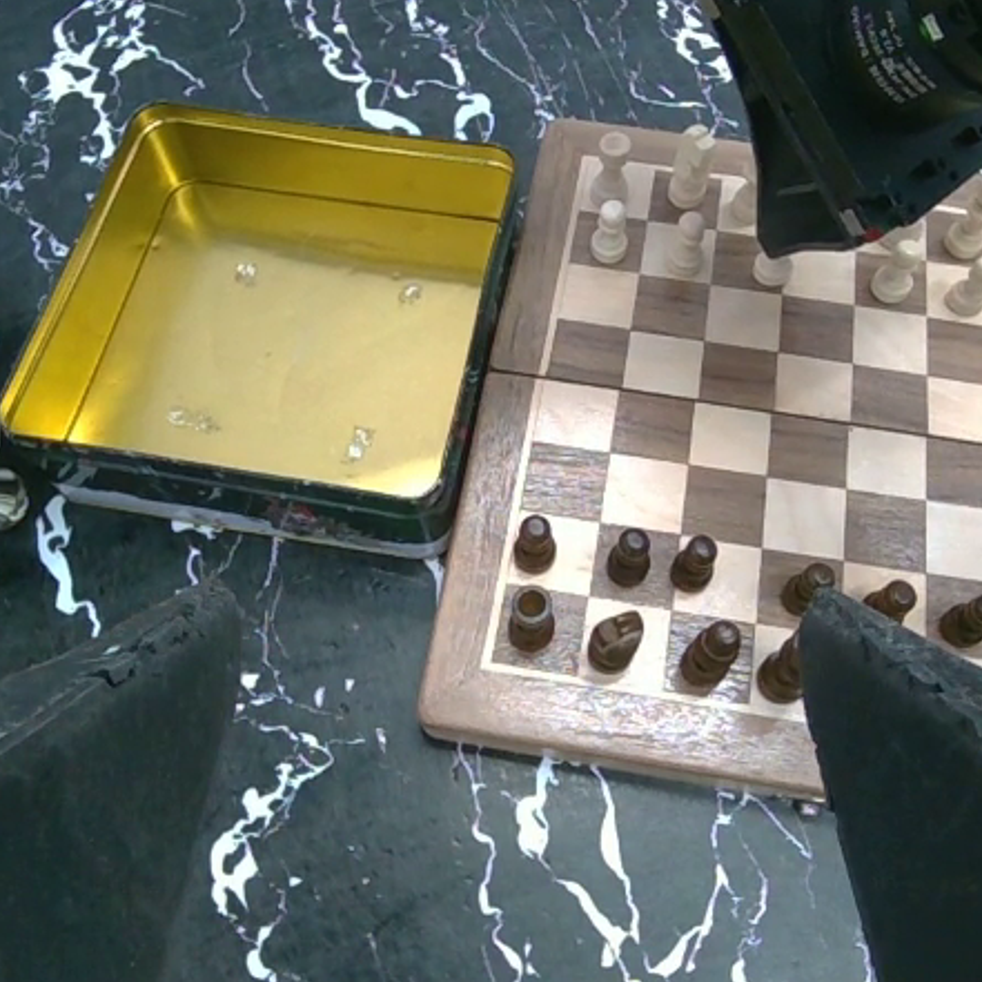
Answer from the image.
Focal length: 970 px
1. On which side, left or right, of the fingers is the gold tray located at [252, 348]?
Left, I think.
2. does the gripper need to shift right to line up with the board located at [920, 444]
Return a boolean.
True
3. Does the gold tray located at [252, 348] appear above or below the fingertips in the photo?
In the photo, the gold tray located at [252, 348] is above the fingertips.
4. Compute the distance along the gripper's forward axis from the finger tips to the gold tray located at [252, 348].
Close to 236 mm.
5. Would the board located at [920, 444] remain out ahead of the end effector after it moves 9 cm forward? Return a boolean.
True
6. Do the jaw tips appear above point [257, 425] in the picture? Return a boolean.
False.
